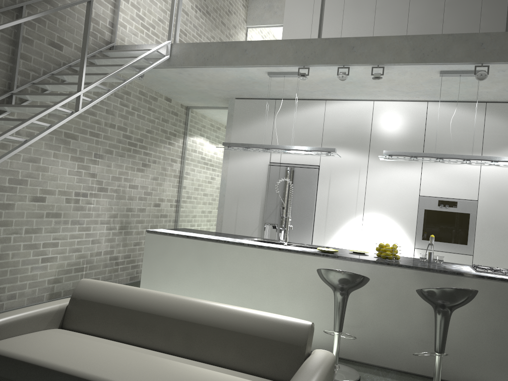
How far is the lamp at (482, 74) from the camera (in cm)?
431.7
